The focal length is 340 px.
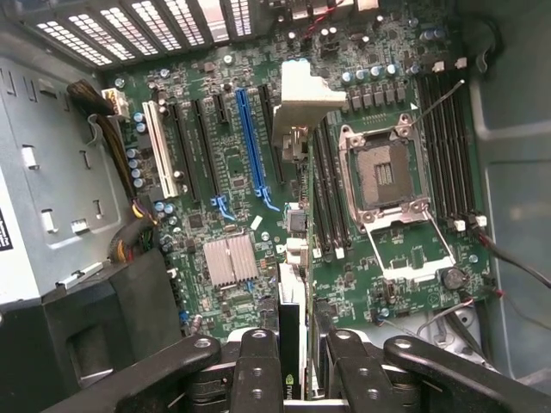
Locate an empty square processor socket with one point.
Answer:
[383,172]

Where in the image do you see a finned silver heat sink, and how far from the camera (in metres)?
(230,261), 0.320 metres

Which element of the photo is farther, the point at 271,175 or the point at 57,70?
the point at 271,175

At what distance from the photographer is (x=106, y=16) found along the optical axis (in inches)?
8.54

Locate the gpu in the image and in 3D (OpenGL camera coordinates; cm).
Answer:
(290, 321), at (0.6, -4.4, -13.4)

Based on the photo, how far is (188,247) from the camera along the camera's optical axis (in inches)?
12.67

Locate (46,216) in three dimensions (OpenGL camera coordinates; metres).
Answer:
(-0.135, -0.003, -0.198)

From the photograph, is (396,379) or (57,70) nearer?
(396,379)

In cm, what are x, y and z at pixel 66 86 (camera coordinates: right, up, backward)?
(-15.6, 9.3, -25.1)

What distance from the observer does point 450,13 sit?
304 mm

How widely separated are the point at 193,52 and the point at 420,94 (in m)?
0.212

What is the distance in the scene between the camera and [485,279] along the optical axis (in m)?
0.333

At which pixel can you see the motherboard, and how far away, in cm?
(225, 176), 31.7 cm

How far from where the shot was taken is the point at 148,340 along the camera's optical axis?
9.43 inches

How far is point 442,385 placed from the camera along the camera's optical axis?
0.092m

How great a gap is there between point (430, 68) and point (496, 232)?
0.541 ft

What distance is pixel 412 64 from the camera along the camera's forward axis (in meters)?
0.308

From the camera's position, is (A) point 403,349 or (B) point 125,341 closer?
(A) point 403,349

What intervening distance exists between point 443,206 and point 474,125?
82 mm

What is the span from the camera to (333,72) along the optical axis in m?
0.308

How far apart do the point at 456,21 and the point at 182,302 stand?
1.202 ft
